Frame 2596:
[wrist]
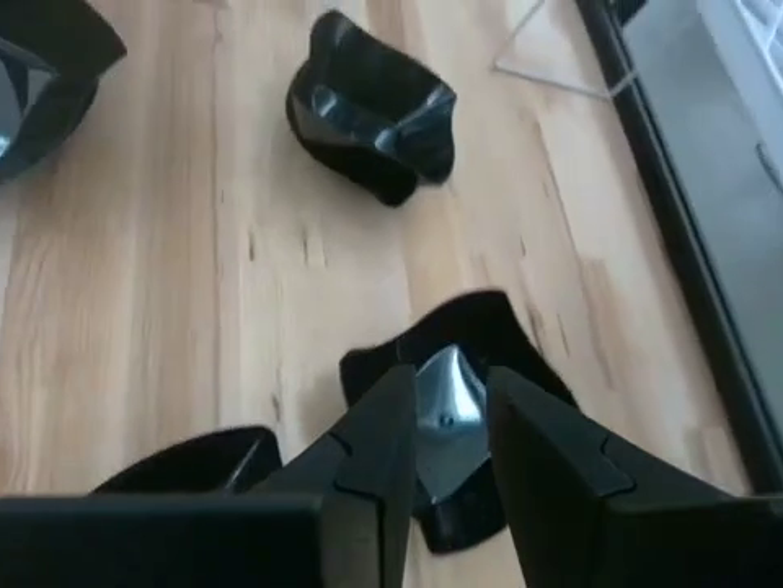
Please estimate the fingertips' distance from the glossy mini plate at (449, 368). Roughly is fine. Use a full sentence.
Measured from the fingertips, the glossy mini plate at (449, 368) is 13cm away.
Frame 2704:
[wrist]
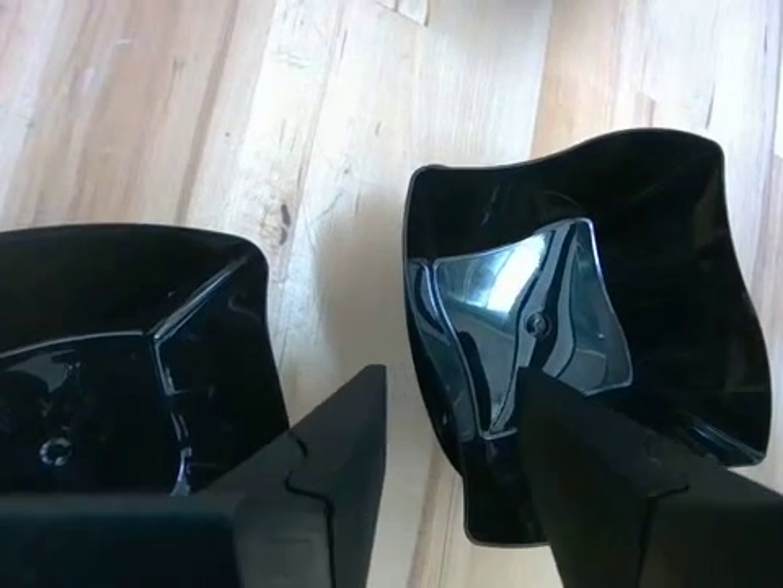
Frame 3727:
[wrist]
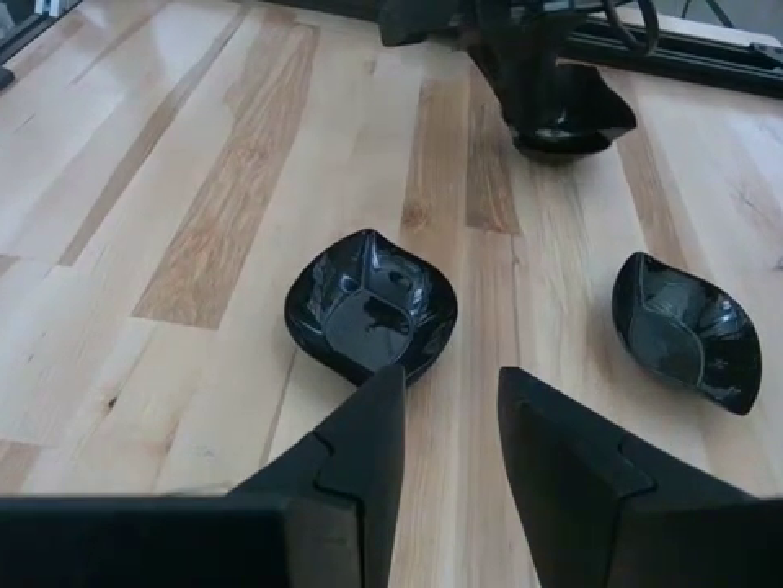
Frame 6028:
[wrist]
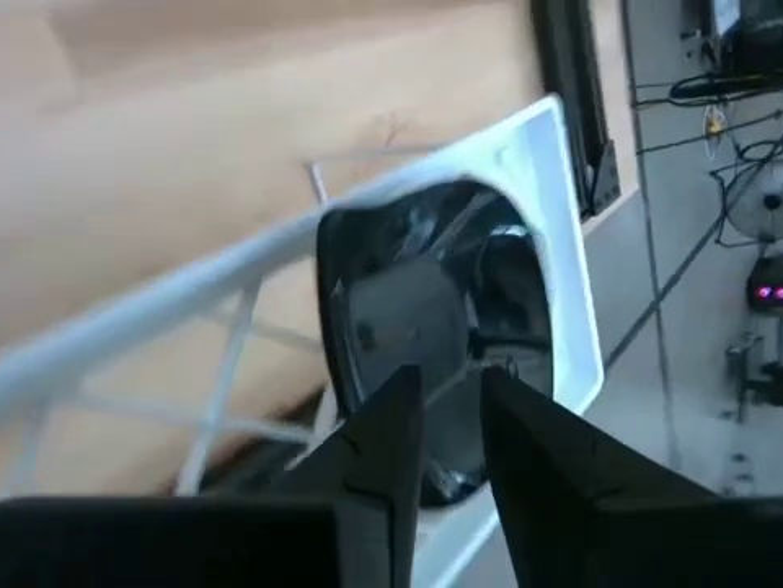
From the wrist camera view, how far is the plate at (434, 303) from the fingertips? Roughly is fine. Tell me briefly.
Distance from the fingertips to the plate at (434, 303): 4cm.
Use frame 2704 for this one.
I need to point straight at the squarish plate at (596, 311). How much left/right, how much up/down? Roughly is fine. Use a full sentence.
The sideways and vertical offset from the gripper's axis to the squarish plate at (596, 311) is 4cm right and 1cm up.
